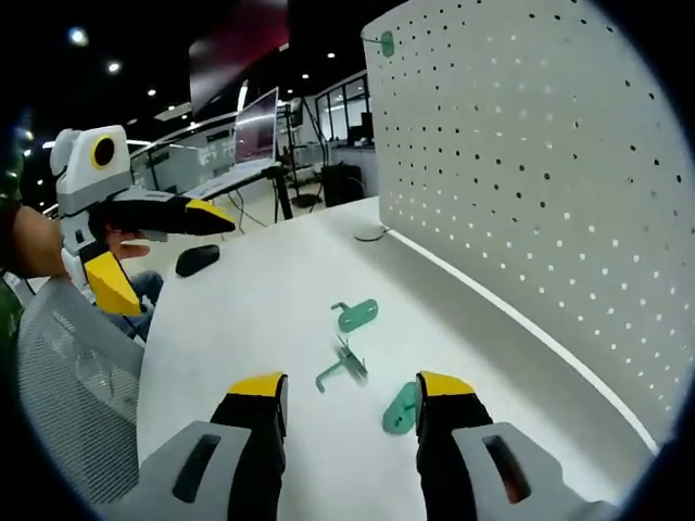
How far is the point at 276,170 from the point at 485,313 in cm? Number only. 61.1
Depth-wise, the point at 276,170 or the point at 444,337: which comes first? point at 444,337
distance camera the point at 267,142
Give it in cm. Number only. 57.2
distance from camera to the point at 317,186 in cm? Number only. 397.3
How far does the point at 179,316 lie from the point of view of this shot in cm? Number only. 25.5
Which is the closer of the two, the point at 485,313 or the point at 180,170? point at 485,313
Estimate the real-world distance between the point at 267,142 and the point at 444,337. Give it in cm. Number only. 66.5
